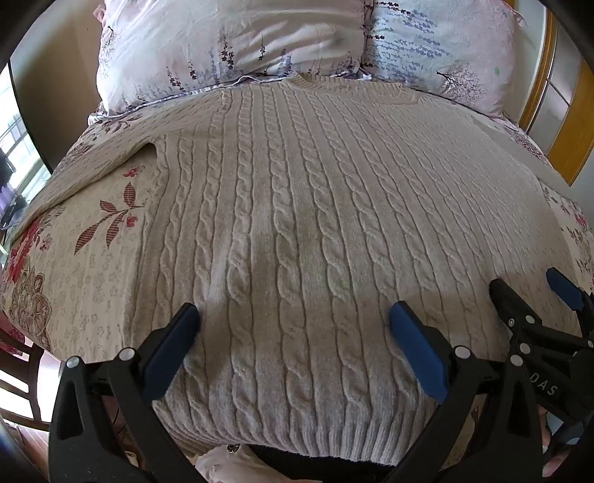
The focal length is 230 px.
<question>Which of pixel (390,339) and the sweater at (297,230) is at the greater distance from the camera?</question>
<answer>The sweater at (297,230) sits farther back.</answer>
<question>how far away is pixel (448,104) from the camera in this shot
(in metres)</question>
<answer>It's roughly 0.329 metres from the lens.</answer>
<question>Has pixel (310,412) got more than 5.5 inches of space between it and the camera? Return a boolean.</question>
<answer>False</answer>
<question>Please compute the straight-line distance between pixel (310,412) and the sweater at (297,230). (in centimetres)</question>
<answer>That's roughly 9.9 centimetres.</answer>
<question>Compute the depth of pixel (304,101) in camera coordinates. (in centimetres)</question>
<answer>Maybe 25.2 centimetres.</answer>
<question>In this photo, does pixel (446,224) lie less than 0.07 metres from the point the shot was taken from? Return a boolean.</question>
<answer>False</answer>
